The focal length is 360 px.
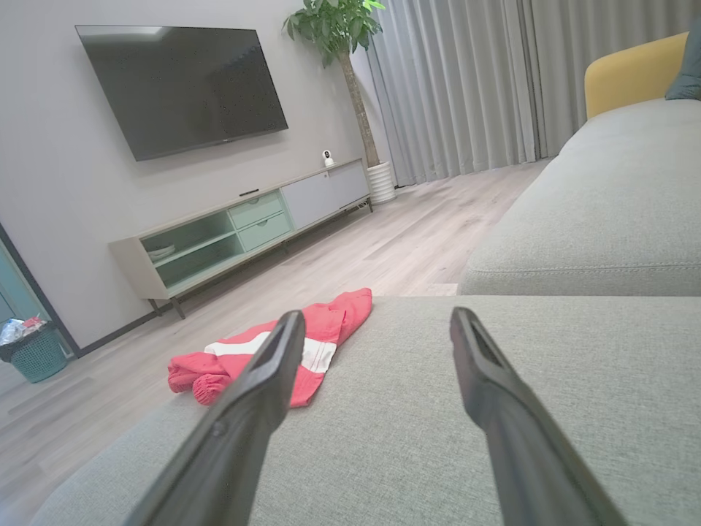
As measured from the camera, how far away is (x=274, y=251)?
299.2 cm

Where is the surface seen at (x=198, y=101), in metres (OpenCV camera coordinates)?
(-0.986, -1.043, 2.471)

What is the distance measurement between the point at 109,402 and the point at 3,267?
1112mm

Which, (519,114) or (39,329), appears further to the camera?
(519,114)

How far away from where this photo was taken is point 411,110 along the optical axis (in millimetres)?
3886

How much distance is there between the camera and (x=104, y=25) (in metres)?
2.093

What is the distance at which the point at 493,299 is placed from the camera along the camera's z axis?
1.408 feet

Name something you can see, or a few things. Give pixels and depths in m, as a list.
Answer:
- flat black TV (182, 88): 2.398 m

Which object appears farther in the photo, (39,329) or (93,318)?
(93,318)

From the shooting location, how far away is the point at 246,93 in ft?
9.004

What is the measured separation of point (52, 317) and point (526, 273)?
227.8 centimetres

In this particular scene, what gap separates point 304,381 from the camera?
349mm

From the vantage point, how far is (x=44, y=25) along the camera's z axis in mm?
1954

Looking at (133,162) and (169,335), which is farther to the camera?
(133,162)

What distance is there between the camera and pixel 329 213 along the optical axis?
9.651 ft

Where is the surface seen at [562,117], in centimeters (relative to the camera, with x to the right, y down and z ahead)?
(186.2, -127.4, 312.0)

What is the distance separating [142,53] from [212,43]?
517 millimetres

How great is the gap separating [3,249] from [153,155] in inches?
35.06
